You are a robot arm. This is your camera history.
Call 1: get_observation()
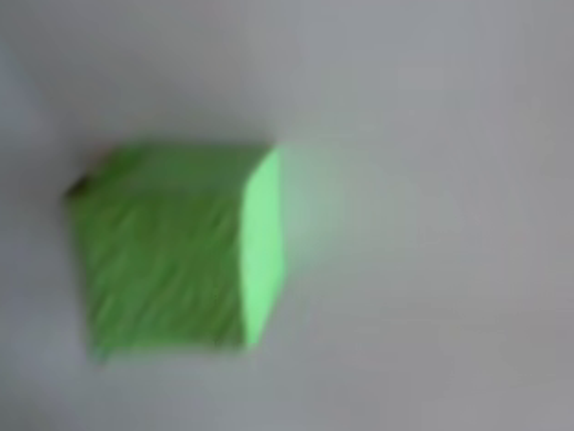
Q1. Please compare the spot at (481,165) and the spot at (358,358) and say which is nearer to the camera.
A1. the spot at (481,165)

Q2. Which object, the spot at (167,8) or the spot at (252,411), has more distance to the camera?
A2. the spot at (252,411)

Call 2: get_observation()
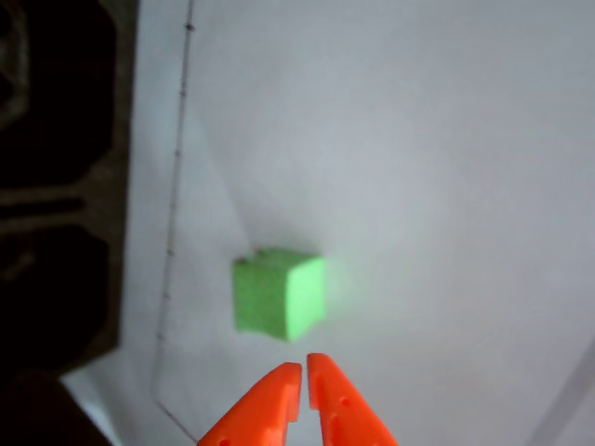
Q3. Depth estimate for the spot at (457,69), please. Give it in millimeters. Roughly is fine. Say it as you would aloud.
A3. one hundred twenty-five millimetres

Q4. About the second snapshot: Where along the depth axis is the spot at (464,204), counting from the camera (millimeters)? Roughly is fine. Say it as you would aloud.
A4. one hundred thirty-three millimetres

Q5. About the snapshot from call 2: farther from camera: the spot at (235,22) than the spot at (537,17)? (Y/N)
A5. Y

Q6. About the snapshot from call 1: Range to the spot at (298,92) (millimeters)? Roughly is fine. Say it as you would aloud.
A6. one hundred forty millimetres

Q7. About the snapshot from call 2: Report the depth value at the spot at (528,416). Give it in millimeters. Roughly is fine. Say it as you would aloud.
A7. one hundred thirty-four millimetres

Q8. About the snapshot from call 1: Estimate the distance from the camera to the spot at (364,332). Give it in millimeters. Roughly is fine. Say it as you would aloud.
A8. one hundred sixty millimetres

